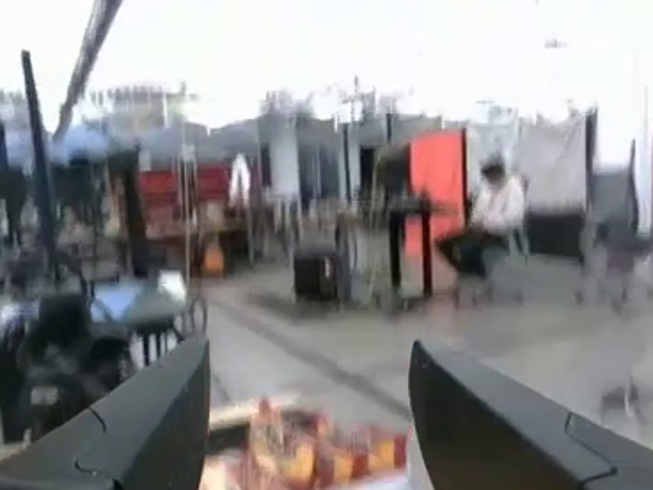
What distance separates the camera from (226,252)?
5450 mm

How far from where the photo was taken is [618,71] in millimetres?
5272

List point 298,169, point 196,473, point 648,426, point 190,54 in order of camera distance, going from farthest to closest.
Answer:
point 298,169 → point 190,54 → point 648,426 → point 196,473

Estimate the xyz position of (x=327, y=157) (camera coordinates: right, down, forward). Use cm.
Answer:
(-1.2, -81.4, 543.6)

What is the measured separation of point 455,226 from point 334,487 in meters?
5.135

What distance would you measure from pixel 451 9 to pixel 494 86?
76.1 centimetres

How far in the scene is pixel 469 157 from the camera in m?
5.480

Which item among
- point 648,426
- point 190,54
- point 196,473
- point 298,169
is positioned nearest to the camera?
point 196,473

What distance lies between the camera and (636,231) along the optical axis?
561.1 cm

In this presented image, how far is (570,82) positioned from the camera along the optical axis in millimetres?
5270

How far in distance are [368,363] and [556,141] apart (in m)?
3.051

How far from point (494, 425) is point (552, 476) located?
0.012 metres

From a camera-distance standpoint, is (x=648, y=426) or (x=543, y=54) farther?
(x=543, y=54)

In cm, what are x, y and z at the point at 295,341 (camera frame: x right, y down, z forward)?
(-24.1, 71.7, 423.3)

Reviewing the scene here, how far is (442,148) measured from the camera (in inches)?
215.14

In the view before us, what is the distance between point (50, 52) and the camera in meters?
4.246

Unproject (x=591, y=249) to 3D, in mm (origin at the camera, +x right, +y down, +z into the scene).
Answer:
(2442, 49, 5667)

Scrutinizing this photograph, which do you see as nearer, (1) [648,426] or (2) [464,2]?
(1) [648,426]

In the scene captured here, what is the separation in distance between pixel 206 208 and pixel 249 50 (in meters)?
1.454

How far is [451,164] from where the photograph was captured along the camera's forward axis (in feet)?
18.020

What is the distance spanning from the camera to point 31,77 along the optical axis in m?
1.240

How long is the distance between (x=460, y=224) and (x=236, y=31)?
268.7cm

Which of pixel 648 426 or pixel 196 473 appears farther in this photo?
pixel 648 426
